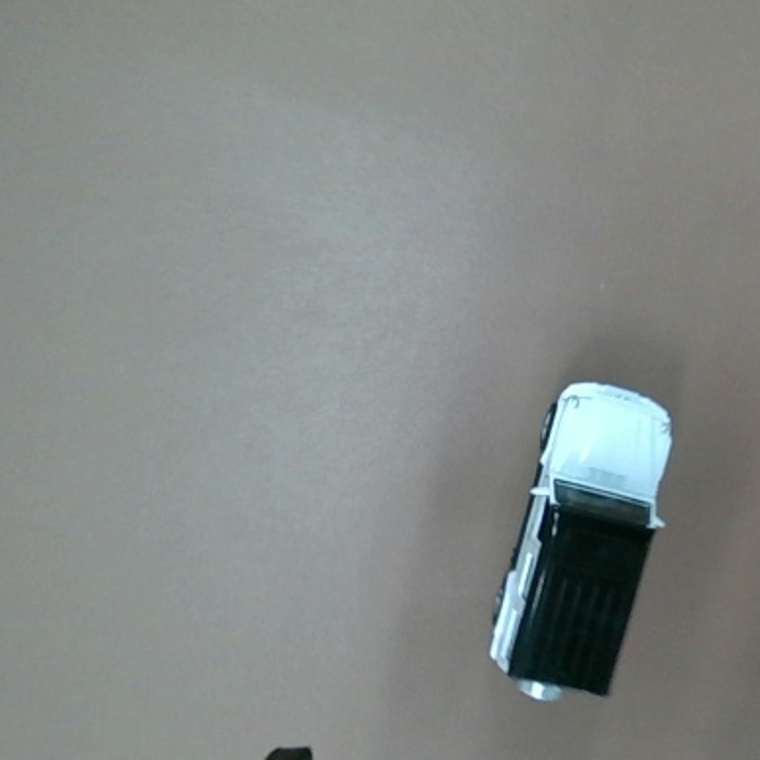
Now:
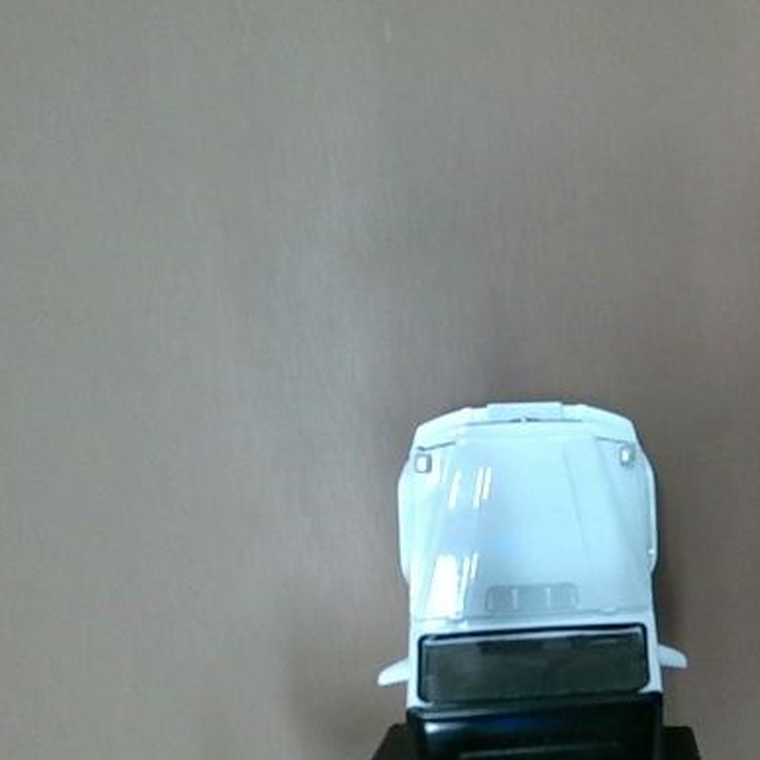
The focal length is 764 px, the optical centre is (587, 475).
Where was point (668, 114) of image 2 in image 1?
[715, 373]
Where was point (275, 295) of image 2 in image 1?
[503, 392]
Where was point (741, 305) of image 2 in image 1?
[715, 473]
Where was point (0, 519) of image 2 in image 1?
[333, 451]
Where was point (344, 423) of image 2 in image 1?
[513, 463]
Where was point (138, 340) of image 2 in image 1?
[431, 389]
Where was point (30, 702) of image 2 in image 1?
[313, 543]
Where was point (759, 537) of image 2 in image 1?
[684, 584]
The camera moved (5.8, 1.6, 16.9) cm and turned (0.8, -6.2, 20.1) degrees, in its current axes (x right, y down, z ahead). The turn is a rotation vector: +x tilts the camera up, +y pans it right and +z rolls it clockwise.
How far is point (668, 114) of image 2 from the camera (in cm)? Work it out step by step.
In image 1: (715, 373)
Lens distortion: small
Corrected for the turn = (715, 373) rotated by (-0.8, 6.2, -20.1) degrees = (757, 329)
Disparity in y = 329 - 114 = 215 px
Pixels from centre = 329 - 475 = -146 px
Depth = (focal length * move down - pixels from centre * move ahead) / disparity = (764 * 1.6 - (-146) * 16.9) / 215 = (1222.4 - (-2467.4)) / 215 = 3689.8 / 215 = 17.2 cm
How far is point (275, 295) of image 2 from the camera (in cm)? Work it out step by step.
In image 1: (503, 392)
Lens distortion: small
Corrected for the turn = (503, 392) rotated by (-0.8, 6.2, -20.1) degrees = (563, 422)
Disparity in x = 563 - 275 = 288 px
Pixels from centre = 563 - 587 = -24 px
Depth = (focal length * move right - pixels from centre * move ahead) / disparity = (764 * 5.8 - (-24) * 16.9) / 288 = (4431.2 - (-405.6)) / 288 = 4836.8 / 288 = 16.8 cm
